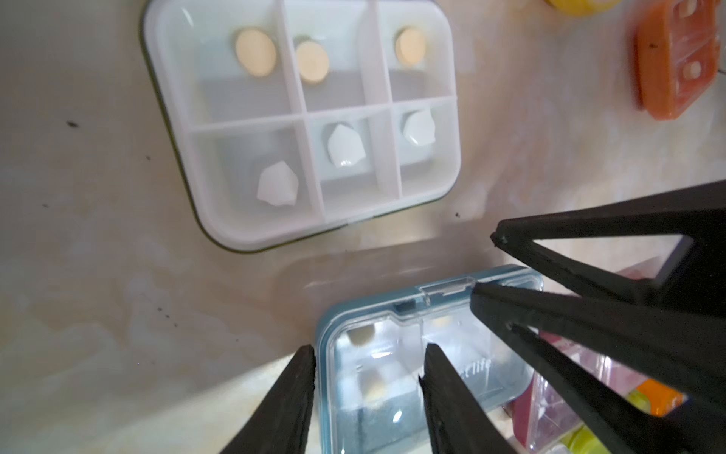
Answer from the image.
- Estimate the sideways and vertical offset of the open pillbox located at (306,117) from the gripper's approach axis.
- Shift 1.7 centimetres to the left and 8.0 centimetres up.
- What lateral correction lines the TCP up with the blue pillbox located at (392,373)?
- About 1.3 centimetres to the right, I think.
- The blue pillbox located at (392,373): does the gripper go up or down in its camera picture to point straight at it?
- Down, toward the blue pillbox located at (392,373).
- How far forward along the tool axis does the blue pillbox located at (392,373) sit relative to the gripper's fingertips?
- Around 0.8 centimetres forward.
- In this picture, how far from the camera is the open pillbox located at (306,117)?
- Depth: 7.6 centimetres.
